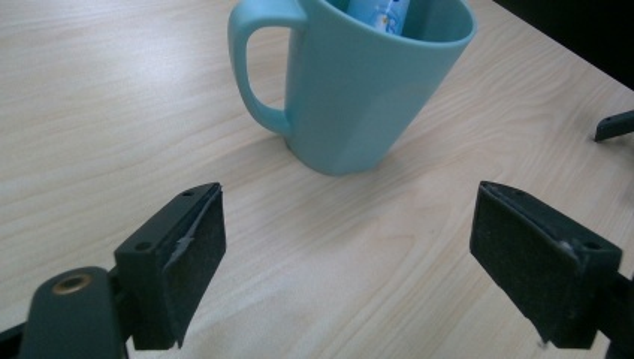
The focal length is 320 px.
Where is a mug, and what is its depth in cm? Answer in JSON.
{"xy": [367, 74], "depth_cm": 13.9}
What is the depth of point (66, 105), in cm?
18.9
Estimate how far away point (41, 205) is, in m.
0.153
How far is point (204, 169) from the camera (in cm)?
18.7
